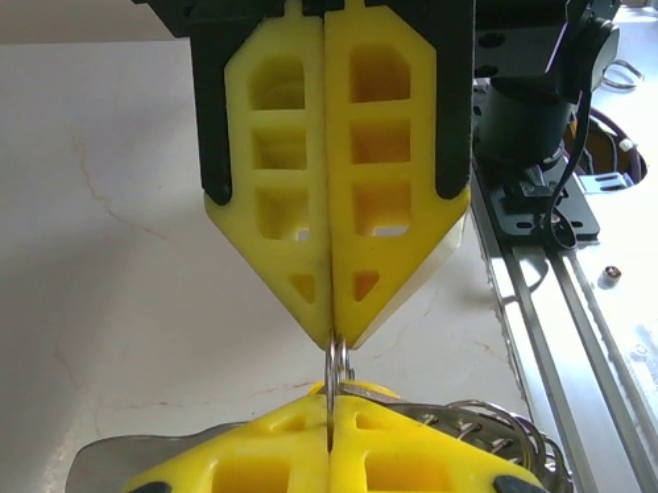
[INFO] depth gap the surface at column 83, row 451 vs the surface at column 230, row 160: 159 mm
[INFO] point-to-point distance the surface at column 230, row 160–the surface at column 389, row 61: 34 mm
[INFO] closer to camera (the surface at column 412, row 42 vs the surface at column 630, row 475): the surface at column 412, row 42
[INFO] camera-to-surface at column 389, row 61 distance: 91 mm
